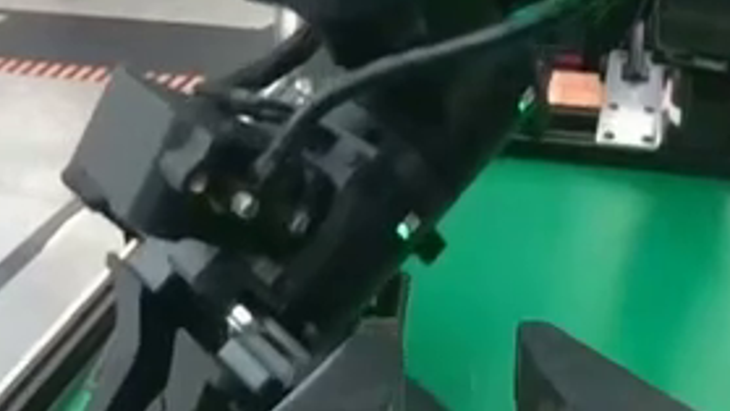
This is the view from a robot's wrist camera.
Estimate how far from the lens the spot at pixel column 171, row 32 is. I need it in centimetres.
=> around 324.6 centimetres
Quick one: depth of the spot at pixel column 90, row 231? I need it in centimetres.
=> around 215.6 centimetres
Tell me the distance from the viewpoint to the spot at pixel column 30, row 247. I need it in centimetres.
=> around 211.9 centimetres
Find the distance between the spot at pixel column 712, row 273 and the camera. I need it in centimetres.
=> around 55.6 centimetres
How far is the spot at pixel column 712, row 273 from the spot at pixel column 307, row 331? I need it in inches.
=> around 15.3 inches
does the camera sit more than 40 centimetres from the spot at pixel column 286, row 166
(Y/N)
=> N
